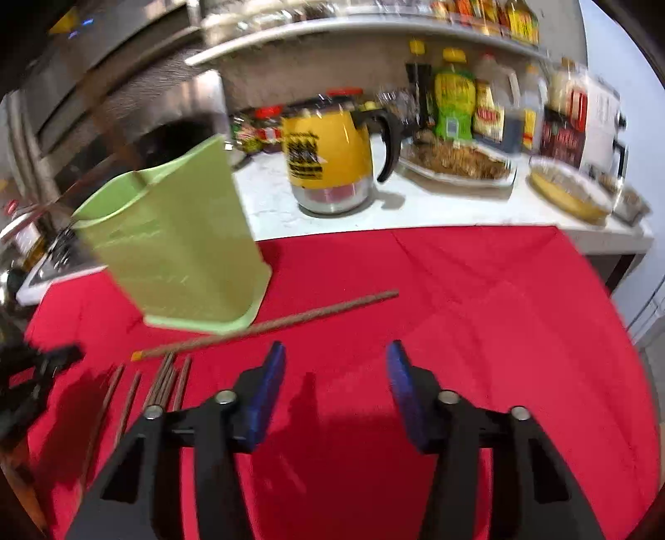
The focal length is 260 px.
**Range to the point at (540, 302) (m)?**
0.174 meters

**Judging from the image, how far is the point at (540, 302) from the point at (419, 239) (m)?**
0.138 meters

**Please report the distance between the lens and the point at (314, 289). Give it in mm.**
218 millimeters

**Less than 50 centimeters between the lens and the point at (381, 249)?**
Yes

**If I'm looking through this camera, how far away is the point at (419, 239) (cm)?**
24.8 centimeters

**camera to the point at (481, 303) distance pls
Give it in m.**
0.185 meters

